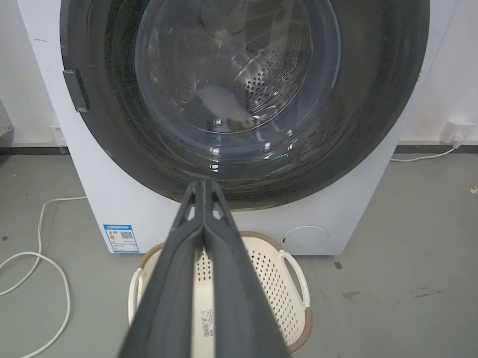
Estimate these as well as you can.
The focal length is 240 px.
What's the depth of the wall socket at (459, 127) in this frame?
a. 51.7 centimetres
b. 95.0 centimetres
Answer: b
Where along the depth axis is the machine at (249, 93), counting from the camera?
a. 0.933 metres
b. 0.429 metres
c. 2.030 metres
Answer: b
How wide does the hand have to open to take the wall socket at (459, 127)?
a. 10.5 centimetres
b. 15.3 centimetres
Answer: a
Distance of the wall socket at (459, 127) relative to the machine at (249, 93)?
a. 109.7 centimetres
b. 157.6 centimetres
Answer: a
